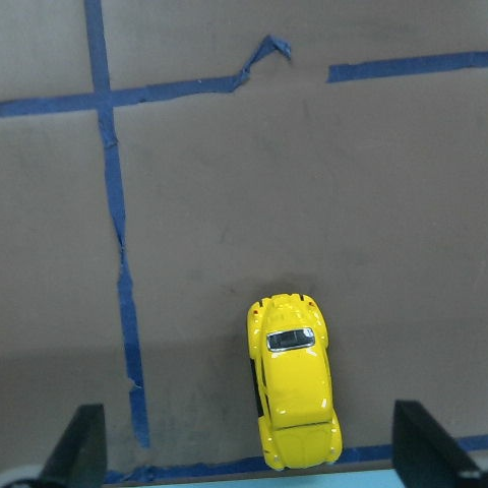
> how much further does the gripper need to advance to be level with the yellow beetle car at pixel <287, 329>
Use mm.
It's 104 millimetres.
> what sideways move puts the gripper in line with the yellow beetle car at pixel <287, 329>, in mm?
About 30 millimetres right, I think.
